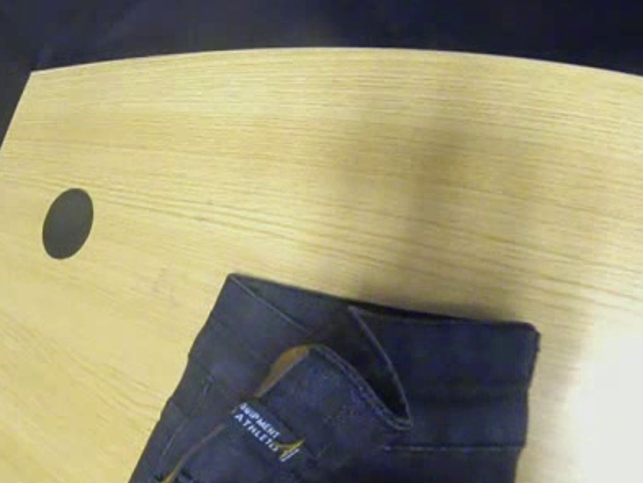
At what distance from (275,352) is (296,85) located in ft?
0.58

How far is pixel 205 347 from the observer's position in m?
0.27

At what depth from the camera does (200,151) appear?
320 millimetres

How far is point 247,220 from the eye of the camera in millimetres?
291

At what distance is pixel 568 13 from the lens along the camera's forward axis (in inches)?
31.46

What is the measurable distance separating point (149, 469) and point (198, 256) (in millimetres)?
142

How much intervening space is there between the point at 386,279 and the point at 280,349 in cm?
6.3

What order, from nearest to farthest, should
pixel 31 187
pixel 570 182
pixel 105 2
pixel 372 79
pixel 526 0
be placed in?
1. pixel 570 182
2. pixel 372 79
3. pixel 31 187
4. pixel 105 2
5. pixel 526 0

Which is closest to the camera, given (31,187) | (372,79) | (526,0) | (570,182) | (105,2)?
(570,182)

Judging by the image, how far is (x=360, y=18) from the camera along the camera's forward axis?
0.70m

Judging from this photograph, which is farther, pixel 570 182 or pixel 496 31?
pixel 496 31

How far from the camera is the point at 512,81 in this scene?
25.2 centimetres

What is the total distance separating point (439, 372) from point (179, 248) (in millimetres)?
175

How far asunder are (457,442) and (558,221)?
0.380ft

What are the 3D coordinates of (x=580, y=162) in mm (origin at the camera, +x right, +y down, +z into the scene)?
(125, -43, 227)

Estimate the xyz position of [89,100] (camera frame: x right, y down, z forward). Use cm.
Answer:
(-18.1, -13.4, 38.4)

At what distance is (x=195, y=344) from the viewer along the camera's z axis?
0.27 metres

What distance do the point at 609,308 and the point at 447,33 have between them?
0.71 m

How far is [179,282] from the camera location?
297mm

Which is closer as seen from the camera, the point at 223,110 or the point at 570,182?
the point at 570,182

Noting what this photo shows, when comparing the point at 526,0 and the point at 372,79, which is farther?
the point at 526,0

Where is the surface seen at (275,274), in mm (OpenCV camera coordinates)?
(-23, 19, 272)

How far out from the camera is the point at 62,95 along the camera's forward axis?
15.83 inches
